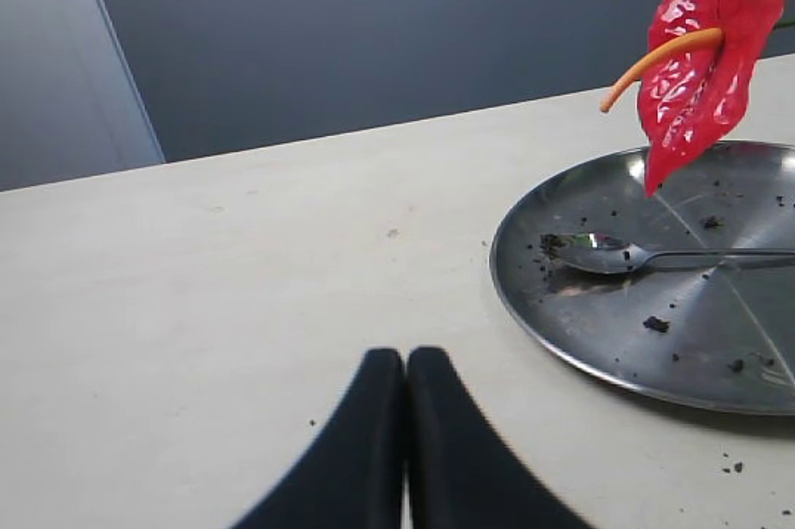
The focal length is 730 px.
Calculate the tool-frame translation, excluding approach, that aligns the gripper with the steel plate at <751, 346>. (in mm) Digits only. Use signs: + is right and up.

183, -128

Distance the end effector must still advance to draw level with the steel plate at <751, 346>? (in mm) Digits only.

230

